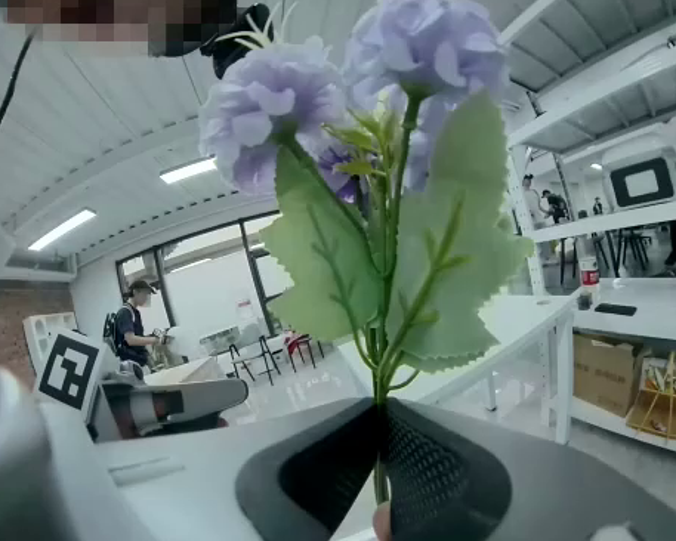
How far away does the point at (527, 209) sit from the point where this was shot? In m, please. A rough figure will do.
0.7 m

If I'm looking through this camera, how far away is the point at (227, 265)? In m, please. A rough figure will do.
3.9 m

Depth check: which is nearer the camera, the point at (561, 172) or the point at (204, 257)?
the point at (561, 172)

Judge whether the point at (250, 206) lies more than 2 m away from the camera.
yes

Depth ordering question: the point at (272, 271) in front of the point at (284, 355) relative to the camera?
no

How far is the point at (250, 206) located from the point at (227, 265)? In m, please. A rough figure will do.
1.1 m

